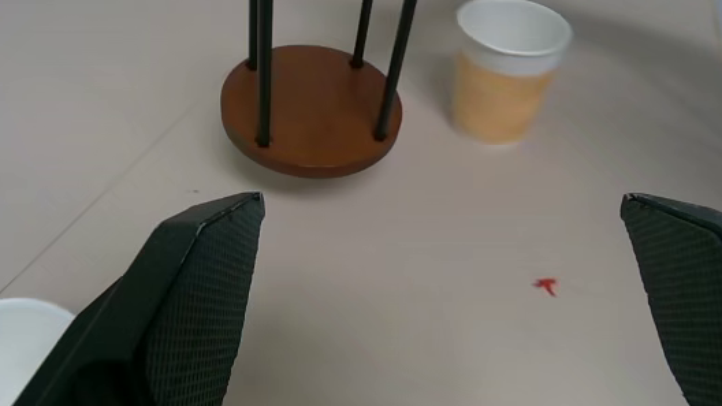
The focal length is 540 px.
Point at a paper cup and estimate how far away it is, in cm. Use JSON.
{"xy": [517, 40], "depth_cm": 36.4}
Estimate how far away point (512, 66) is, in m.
0.323
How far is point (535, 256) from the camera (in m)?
0.315
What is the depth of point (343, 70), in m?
0.357
